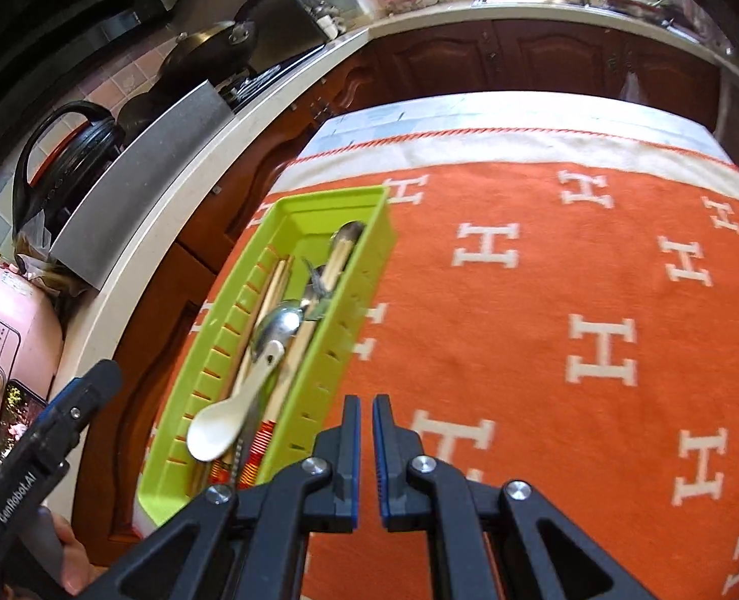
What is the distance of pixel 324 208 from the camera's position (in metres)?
0.265

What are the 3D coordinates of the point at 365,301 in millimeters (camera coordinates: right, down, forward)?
(-3, 1, 219)

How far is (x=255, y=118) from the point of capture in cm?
39.3

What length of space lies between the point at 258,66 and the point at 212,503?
1.055 m

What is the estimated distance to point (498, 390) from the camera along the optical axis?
6.36 inches

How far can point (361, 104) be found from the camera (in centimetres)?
68.3

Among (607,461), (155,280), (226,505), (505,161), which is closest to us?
(226,505)

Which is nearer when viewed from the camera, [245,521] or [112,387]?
[245,521]

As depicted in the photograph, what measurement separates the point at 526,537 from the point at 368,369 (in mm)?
158

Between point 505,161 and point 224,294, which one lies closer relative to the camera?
point 224,294

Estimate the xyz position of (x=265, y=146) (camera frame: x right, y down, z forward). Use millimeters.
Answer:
(-167, -255, 443)

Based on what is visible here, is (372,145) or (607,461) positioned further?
(372,145)

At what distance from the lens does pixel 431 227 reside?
0.247m

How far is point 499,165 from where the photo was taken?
10.22 inches

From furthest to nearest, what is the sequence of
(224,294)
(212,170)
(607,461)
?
(212,170) > (224,294) > (607,461)

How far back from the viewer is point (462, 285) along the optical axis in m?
0.207

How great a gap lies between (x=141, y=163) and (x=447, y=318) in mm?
412

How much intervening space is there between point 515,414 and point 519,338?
0.047 m

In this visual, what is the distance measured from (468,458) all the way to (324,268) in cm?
16.6

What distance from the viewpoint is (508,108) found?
1.049 feet

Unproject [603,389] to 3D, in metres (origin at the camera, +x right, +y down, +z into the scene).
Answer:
(0.135, 0.048, 0.134)

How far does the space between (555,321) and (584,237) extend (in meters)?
0.079

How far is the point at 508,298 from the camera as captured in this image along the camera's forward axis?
0.189 meters
